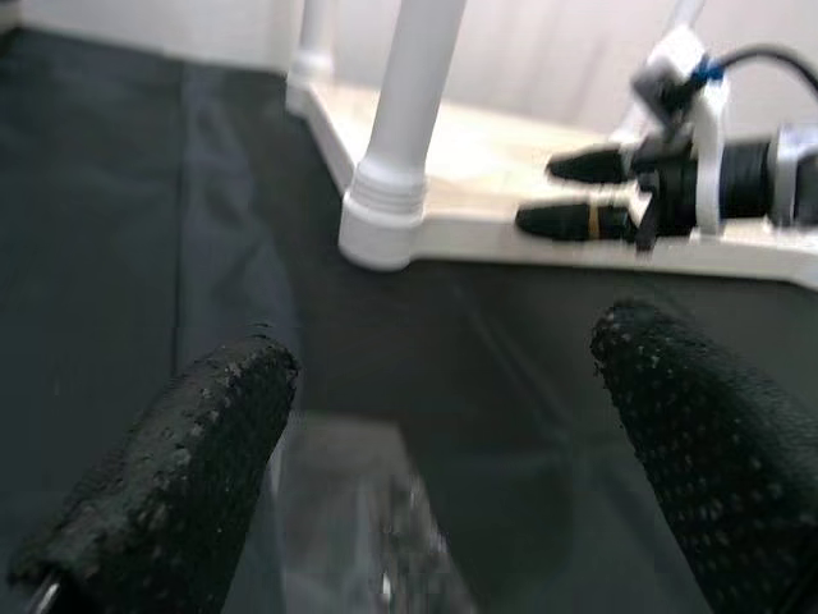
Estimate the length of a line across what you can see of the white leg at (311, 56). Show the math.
Physical size ~ 4.3 cm
Edges: (295, 55), (333, 59)
Apparent size = sqrt((333 - 295)**2 + (59 - 55)**2) = 38 px
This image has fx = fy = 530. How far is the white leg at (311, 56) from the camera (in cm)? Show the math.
Depth = focal length * physical size / apparent size = 530 * 4.3 / 38 = 60.0 cm
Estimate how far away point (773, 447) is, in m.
0.061
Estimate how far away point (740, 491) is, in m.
0.064
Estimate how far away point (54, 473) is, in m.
0.178
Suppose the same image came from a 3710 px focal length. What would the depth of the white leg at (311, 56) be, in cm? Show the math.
Depth = focal length * physical size / apparent size = 3710 * 4.3 / 38 = 419.8 cm
